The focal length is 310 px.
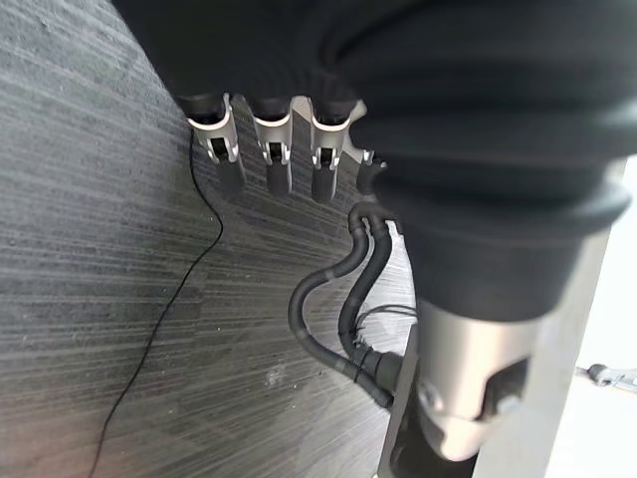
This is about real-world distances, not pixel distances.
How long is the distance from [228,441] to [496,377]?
1.150 m

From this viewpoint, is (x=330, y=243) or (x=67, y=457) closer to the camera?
(x=67, y=457)

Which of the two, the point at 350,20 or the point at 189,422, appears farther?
the point at 189,422

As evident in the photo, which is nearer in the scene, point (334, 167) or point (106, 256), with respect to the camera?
point (334, 167)

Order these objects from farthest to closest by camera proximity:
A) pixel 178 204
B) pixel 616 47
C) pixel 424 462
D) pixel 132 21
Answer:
pixel 178 204
pixel 424 462
pixel 132 21
pixel 616 47

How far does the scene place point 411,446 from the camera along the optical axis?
0.466 meters

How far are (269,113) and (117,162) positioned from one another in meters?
0.642

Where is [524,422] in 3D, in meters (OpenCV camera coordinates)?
(0.202, 0.166, 0.312)

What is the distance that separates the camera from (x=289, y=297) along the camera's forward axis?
1081mm

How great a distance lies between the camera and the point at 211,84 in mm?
73

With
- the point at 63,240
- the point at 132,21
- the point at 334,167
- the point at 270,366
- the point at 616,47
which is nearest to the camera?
the point at 616,47

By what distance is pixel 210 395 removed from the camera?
90.3 centimetres

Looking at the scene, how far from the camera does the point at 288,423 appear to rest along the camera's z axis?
1.237 meters

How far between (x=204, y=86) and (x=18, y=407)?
0.796 meters

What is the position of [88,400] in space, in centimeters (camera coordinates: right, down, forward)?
(-50.1, 30.4, 66.1)

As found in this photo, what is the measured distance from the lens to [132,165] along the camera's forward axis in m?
0.642

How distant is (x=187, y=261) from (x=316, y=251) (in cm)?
49.0

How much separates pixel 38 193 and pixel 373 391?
2.369ft

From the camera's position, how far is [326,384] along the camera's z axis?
4.602 ft

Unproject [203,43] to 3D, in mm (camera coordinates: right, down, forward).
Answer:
(-23, -42, 61)

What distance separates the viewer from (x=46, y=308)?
575 millimetres

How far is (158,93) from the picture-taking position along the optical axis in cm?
65.2

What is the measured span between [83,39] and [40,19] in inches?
2.44
